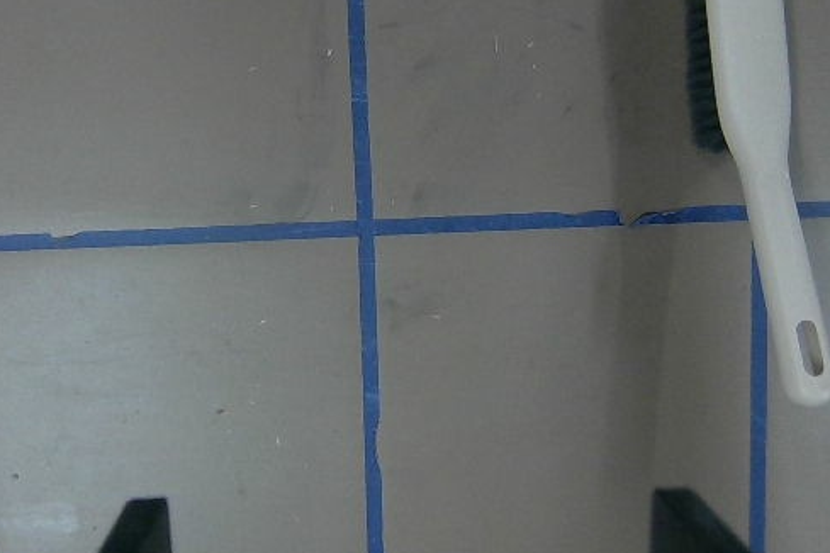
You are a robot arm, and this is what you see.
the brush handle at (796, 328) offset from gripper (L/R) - Right by 216 millimetres.
